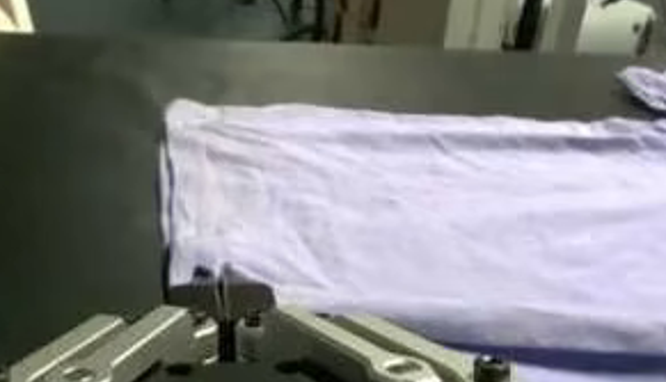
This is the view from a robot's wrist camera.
**What depth does the camera see pixel column 625, row 78 at? Reply in plain English.**
About 592 millimetres from the camera.

**Of pixel column 209, row 223 and pixel column 145, row 152, which sits deeper in the scene? Reply in plain English.**
pixel column 145, row 152

**how far away is pixel column 410, row 305 from pixel column 145, row 152
Reply in plain English.**
It's about 171 millimetres.

**Pixel column 179, row 19 or pixel column 410, row 305: which one is nearer the camera? Reply in plain English.**
pixel column 410, row 305

**Say which is nearer to the lens: pixel column 639, row 344 or pixel column 587, row 122. Reply in plain English.**
Pixel column 639, row 344, it seems.

**Now find how far pixel column 625, row 78 is from pixel column 587, row 122. Reply in plain English.**
93 millimetres

**Next, the distance between pixel column 179, row 19 and pixel column 639, row 344. Reply in plain English.**
The distance is about 2869 millimetres.

